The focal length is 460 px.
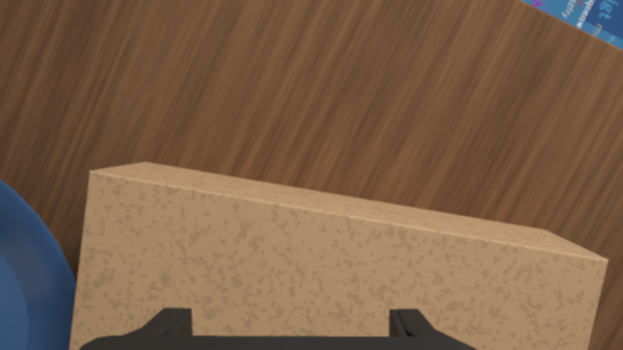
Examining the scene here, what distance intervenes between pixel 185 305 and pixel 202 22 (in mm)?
162

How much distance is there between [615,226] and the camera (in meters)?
0.274

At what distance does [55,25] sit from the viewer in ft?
0.923

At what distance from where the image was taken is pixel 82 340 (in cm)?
22.9

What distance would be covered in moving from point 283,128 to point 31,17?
16.7 centimetres

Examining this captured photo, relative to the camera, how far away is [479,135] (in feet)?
0.898

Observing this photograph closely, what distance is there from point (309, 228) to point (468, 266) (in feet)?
0.249

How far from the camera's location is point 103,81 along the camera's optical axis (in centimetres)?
28.3

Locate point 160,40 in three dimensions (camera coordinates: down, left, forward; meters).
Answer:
(-0.081, 0.091, 0.279)

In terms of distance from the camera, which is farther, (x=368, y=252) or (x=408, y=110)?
(x=408, y=110)

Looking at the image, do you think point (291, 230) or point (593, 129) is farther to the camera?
point (593, 129)

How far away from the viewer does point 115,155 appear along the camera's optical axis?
28.7 cm

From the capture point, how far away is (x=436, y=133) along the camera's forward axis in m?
0.275

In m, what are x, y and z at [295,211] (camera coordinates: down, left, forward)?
(0.017, 0.007, 0.217)

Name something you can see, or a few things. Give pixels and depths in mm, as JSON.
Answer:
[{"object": "box", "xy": [318, 264], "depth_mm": 218}]

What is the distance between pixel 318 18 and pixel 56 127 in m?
0.174

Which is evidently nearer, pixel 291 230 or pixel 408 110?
pixel 291 230

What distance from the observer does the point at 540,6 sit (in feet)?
2.788
